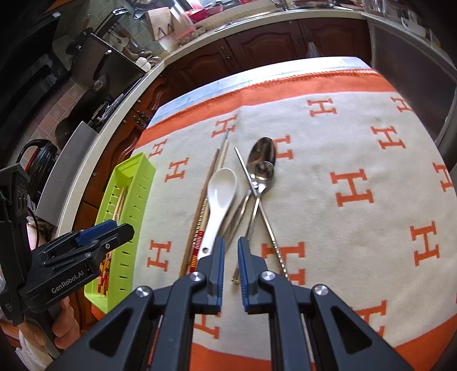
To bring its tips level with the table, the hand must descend 5.9 cm.
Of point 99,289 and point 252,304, point 99,289 is lower.
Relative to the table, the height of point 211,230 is 1.8 cm.
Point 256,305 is 10.0 cm above the table.
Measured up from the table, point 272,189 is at 0.0 cm.
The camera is 17.9 cm above the table.
